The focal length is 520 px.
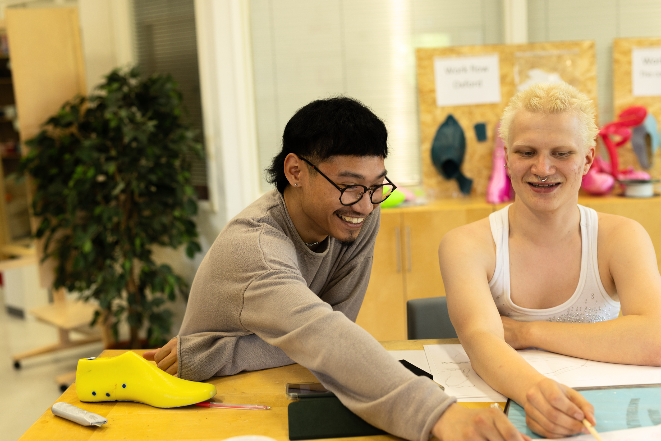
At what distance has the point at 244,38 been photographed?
126 inches

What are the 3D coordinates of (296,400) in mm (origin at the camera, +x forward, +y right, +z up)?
(1089, -72, -378)

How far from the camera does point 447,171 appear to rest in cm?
315

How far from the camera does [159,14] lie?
342 cm

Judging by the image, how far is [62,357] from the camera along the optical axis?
140 inches

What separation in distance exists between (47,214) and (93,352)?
108cm

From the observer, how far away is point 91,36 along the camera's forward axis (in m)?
3.47

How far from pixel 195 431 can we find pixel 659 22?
3.50 metres

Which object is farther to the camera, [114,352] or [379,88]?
[379,88]

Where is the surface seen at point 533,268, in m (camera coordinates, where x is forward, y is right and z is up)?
(1.41, 0.55, -0.13)

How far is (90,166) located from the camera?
2809 millimetres

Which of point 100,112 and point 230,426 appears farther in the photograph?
point 100,112

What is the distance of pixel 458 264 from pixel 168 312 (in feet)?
7.37

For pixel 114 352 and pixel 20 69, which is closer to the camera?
pixel 114 352

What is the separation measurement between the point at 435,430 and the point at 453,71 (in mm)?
2619

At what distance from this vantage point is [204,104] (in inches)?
126

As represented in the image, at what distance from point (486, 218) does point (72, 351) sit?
129 inches

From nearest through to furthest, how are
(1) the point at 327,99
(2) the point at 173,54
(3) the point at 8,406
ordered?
1. (1) the point at 327,99
2. (3) the point at 8,406
3. (2) the point at 173,54

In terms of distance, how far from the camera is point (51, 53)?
313cm

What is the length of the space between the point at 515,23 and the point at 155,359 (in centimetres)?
286

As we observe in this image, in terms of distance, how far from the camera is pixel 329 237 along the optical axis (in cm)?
138

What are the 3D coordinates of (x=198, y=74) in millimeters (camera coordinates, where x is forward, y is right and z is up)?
(3336, -847, 936)

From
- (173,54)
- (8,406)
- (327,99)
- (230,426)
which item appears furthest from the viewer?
(173,54)
